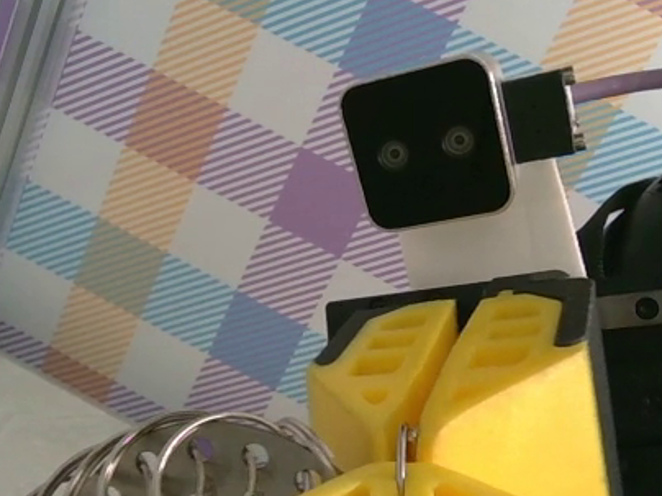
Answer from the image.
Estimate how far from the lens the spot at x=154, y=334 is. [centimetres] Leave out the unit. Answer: 76.1
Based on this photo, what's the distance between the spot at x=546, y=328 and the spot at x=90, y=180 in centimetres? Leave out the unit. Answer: 69.3
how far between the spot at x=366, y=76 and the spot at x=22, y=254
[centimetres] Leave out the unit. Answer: 44.9
